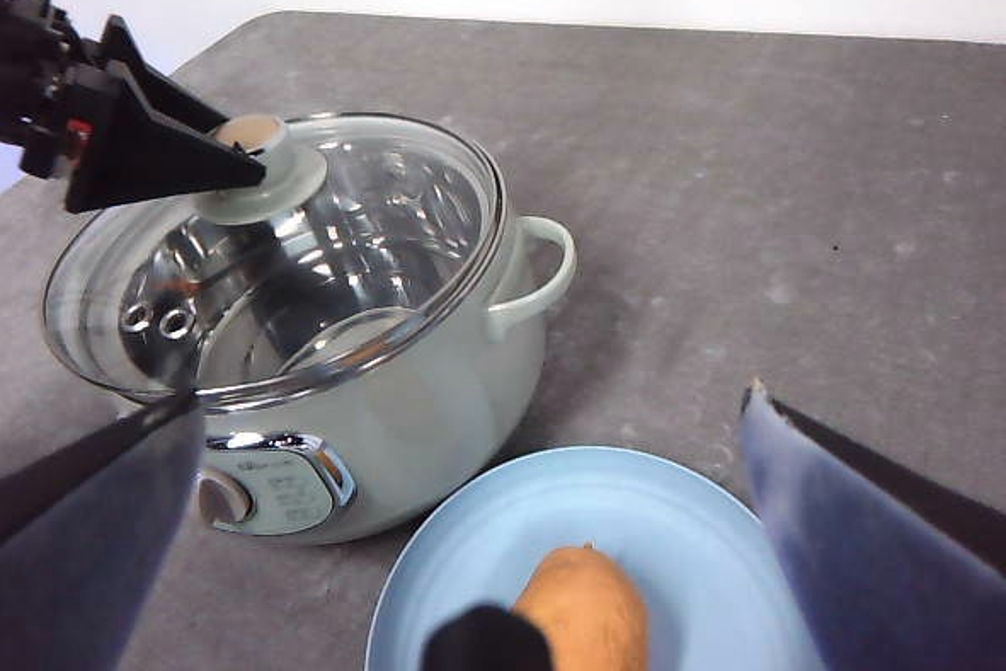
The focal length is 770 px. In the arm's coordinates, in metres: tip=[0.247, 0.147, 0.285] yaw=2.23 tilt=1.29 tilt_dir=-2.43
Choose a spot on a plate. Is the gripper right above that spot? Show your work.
Plate: pixel (693, 550)
Spot straight below the gripper: below the picture
Gap right in the picture: about 0.070 m
Gap up in the picture: about 0.123 m
Picture right, in the arm's axes = (cos(yaw), sin(yaw)) = (cos(2.23), sin(2.23)) = (-0.612, 0.790)
Picture up, in the arm's axes = (-sin(yaw), cos(yaw)) = (-0.790, -0.612)
Move = gap right * picture right + gap up * picture up = 0.070 * (-0.612, 0.790) + 0.123 * (-0.790, -0.612) = (-0.140, -0.020) m
Target = tip + move = (0.247, 0.147) + (-0.140, -0.020) = (0.107, 0.127) m
Length of the move = sqrt((-0.140)^2 + (-0.020)^2) = 0.141 m
Lined up (within 0.02 m)? 0.141 >= 0.02, so no
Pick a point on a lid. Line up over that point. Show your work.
Lid: pixel (251, 297)
Spot straight below the gripper: below the picture
Gap right in the picture: about -0.181 m
Gap up in the picture: about 0.298 m
Picture right, in the arm's axes = (cos(yaw), sin(yaw)) = (cos(2.23), sin(2.23)) = (-0.612, 0.790)
Picture up, in the arm's axes = (-sin(yaw), cos(yaw)) = (-0.790, -0.612)
Move = gap right * picture right + gap up * picture up = -0.181 * (-0.612, 0.790) + 0.298 * (-0.790, -0.612) = (-0.125, -0.325) m
Target = tip + move = (0.247, 0.147) + (-0.125, -0.325) = (0.122, -0.178) m
Length of the move = sqrt((-0.125)^2 + (-0.325)^2) = 0.348 m
Already lined up (within 0.02 m)? 0.348 >= 0.02, so no
